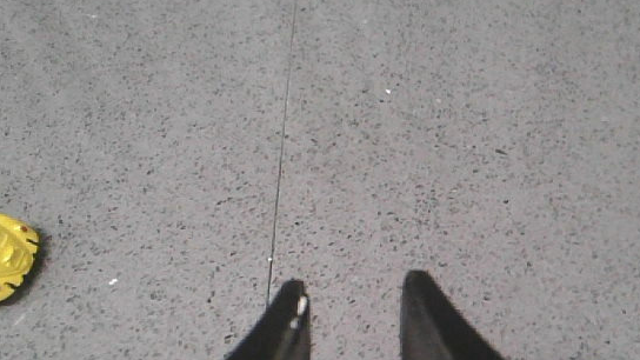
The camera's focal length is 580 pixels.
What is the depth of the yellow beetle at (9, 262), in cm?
29.7
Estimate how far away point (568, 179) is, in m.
0.303
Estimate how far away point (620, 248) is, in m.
0.275
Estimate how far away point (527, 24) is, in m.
0.386
